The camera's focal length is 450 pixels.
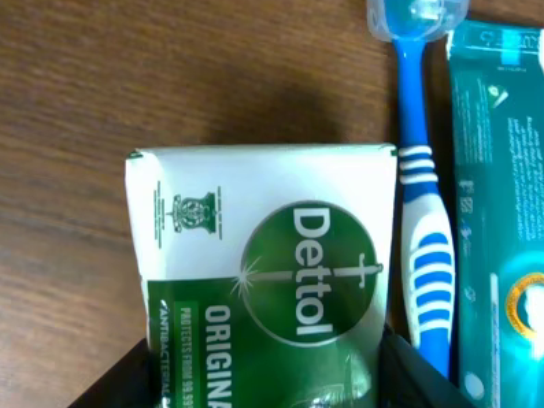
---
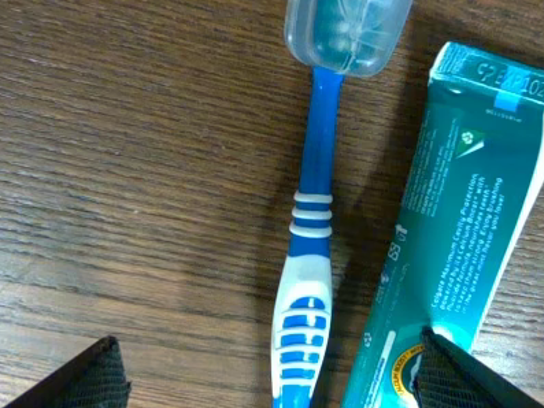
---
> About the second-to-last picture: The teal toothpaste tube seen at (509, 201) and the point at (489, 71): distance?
about 3.2 cm
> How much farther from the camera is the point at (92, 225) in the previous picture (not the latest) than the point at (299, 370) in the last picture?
2.1 cm
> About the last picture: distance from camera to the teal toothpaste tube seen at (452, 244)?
about 9.4 cm
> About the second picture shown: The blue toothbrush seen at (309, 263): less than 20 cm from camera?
yes
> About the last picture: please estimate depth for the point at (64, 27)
about 9.4 cm
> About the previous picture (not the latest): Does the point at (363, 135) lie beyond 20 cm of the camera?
no
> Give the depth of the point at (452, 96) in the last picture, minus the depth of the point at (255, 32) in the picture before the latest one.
-2.7 cm
